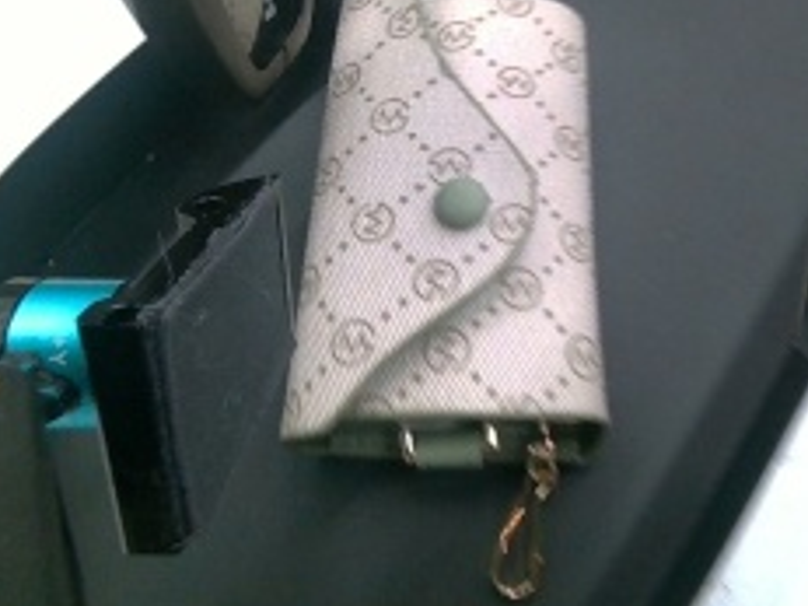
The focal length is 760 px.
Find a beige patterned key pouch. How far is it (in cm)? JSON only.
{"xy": [445, 369], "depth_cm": 13.4}
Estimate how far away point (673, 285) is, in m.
0.171
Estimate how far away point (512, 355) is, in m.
0.137
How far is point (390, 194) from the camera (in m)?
0.146
